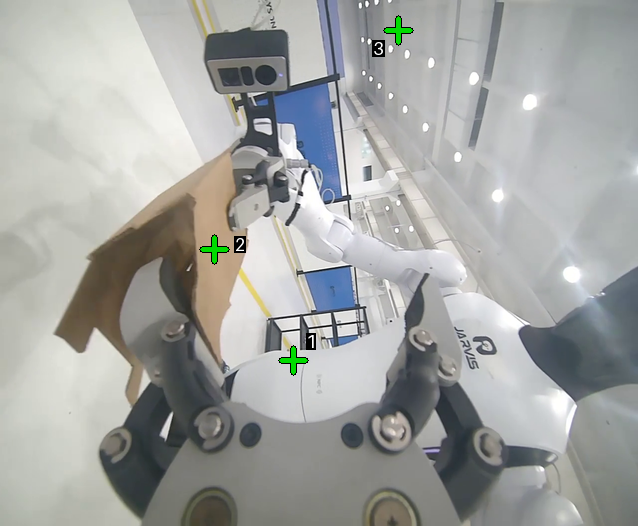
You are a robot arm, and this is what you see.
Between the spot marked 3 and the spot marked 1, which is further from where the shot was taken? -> spot marked 3
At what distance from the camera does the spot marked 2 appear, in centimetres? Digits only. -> 13
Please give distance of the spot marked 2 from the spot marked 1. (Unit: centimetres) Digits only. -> 48
